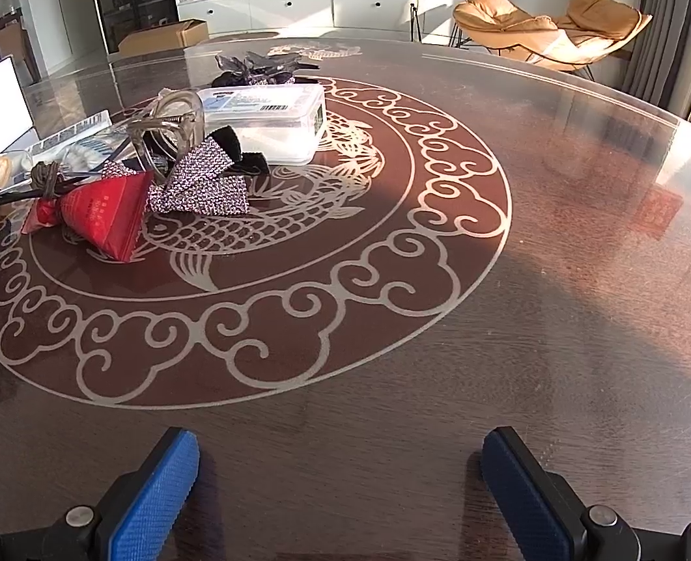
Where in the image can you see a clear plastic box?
[266,123]

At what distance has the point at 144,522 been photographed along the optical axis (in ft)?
0.227

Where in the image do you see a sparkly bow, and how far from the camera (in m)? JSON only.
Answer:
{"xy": [206, 182], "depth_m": 0.185}

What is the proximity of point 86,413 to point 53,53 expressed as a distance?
4.980m

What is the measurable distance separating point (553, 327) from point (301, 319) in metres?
0.103

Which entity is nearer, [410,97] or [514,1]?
[410,97]

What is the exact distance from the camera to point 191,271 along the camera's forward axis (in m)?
0.170

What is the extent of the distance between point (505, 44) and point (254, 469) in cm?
181.2

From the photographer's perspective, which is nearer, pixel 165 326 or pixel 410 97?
pixel 165 326

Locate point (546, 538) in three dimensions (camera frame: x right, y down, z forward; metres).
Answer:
(0.044, 0.054, 0.065)

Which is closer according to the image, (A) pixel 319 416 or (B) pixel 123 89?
(A) pixel 319 416

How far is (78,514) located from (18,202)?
282mm

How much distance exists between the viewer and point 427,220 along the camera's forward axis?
0.193 m

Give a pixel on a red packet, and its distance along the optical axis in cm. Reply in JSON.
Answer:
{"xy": [111, 211], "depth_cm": 16.4}

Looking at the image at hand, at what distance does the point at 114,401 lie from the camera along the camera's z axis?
0.125m

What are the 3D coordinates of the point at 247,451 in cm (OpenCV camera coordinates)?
(-3.1, 5.3, 11.5)

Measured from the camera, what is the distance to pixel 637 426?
4.58 inches

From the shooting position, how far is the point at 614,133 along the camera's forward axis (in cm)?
30.5

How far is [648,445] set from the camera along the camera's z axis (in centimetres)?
11.0

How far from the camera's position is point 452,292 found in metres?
0.162
